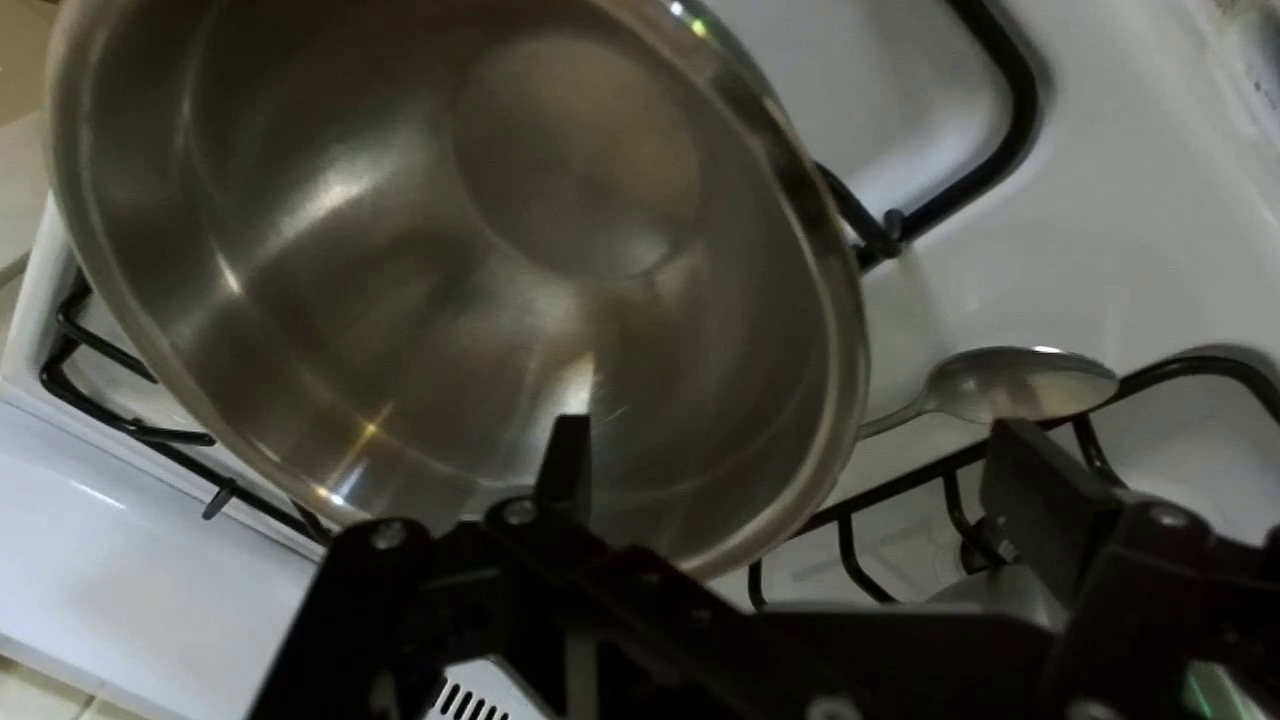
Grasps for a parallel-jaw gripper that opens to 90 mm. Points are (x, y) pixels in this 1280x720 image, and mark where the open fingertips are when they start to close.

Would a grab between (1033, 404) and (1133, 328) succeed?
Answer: Yes

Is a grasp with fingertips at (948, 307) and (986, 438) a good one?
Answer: Yes

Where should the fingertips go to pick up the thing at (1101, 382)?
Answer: [[941, 327], [986, 424]]

